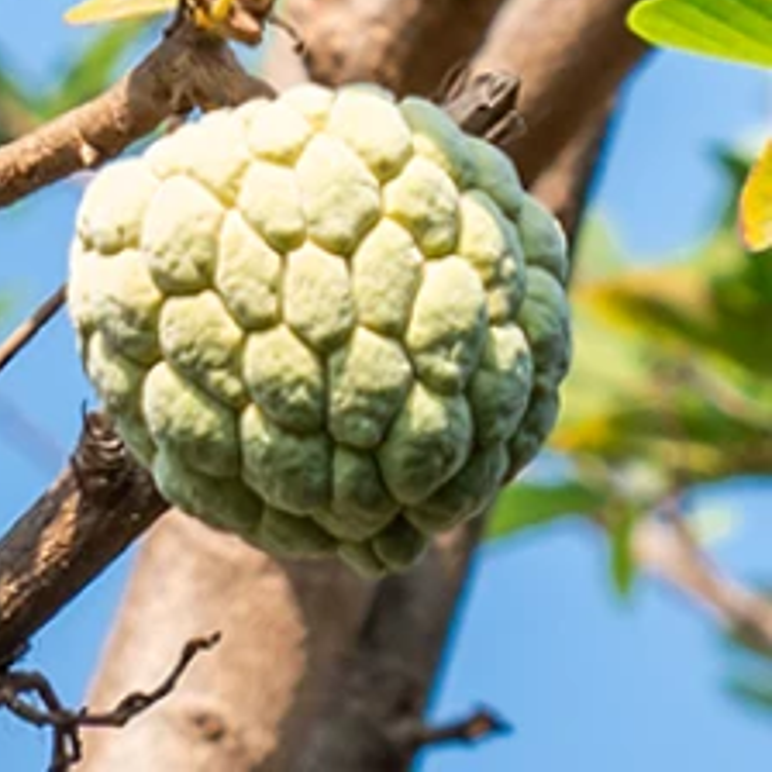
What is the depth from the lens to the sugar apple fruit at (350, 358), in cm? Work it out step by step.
Opposite edges: (71, 327), (571, 327)
Real size across the view: about 8.8 cm
Size in the image = 571 - 71 = 500 px
Focal length: about 12960 px
Depth = focal length * real size / size in the image = 12960 * 8.8 / 500 = 228.1 cm
